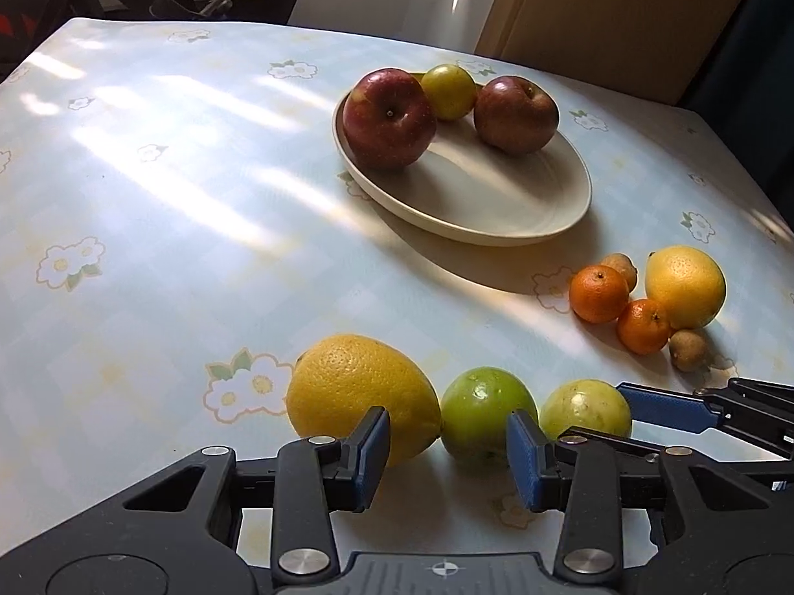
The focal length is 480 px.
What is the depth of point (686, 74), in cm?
59.2
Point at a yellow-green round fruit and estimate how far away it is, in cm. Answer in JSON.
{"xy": [449, 89], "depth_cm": 35.0}
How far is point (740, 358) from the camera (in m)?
0.324
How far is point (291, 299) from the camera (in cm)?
24.4
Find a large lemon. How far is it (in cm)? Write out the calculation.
Location: (345, 375)
Opposite edges: (293, 373), (440, 422)
Span in pixels = sqrt((440 - 293)**2 + (422 - 373)**2) = 155 px
Real span ~ 6.1 cm
Depth = focal length * real span / span in pixels = 480 * 6.1 / 155 = 18.9 cm
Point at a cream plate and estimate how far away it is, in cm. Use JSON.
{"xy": [467, 191], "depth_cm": 33.2}
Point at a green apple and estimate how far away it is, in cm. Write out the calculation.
Location: (478, 402)
Opposite edges: (454, 456), (512, 375)
Span in pixels = sqrt((512 - 454)**2 + (456 - 375)**2) = 100 px
Real span ~ 4.3 cm
Depth = focal length * real span / span in pixels = 480 * 4.3 / 100 = 20.6 cm
